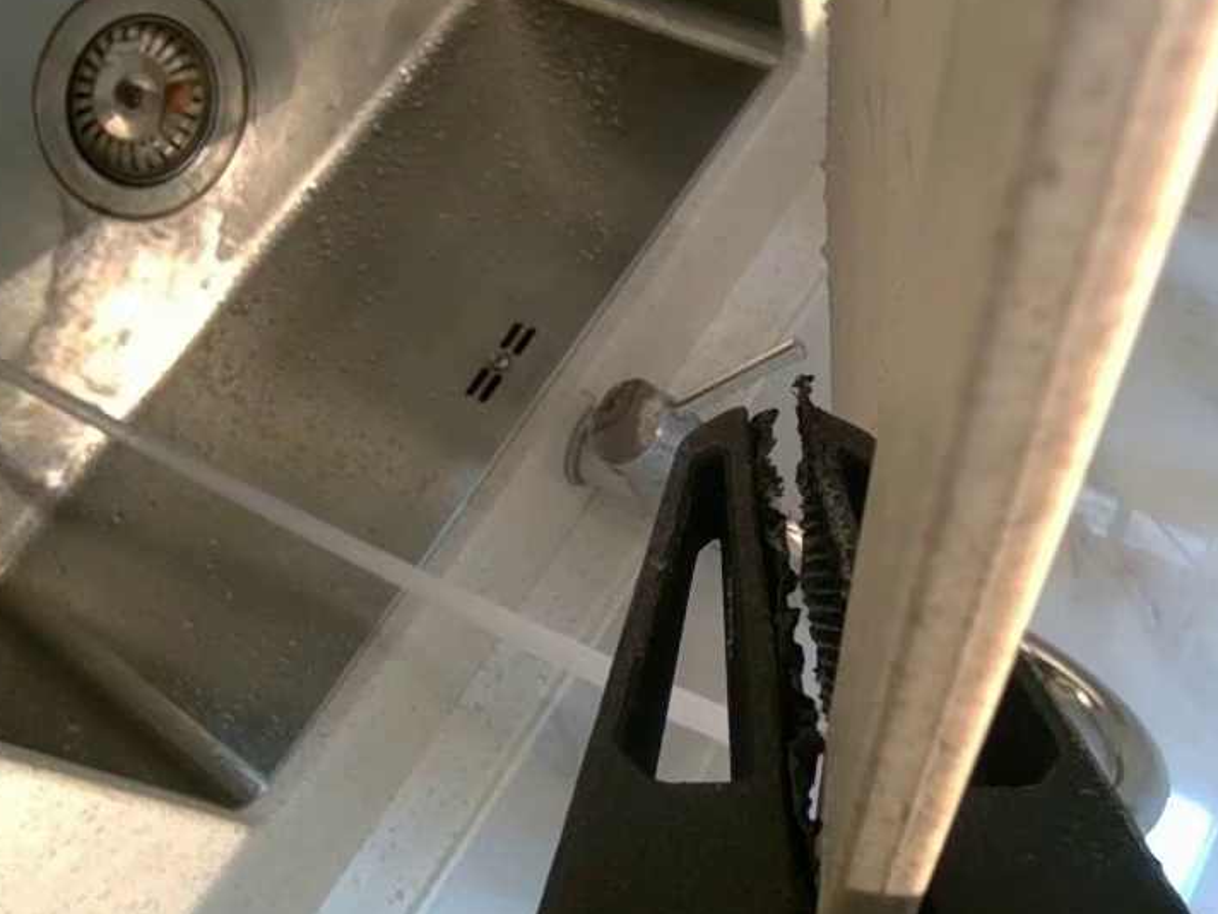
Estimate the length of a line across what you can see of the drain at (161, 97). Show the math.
Real size ≈ 10.6 cm
Edges: (35, 97), (245, 97)
Apparent size = 245 − 35 = 210 px
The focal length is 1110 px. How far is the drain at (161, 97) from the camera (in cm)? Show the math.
Depth = focal length × real size ÷ apparent size = 1110 × 10.6 ÷ 210 = 56.0 cm
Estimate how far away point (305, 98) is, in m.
0.613
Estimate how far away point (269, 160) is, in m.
0.609
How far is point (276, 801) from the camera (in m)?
0.506
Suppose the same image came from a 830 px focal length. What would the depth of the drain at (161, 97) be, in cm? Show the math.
Depth = focal length × real size ÷ apparent size = 830 × 10.6 ÷ 210 = 41.9 cm
